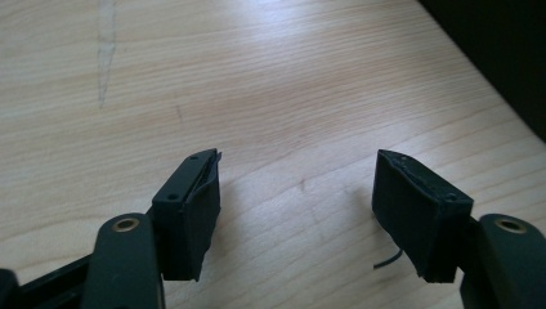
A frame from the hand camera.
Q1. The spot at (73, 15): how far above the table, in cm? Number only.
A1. 0.0

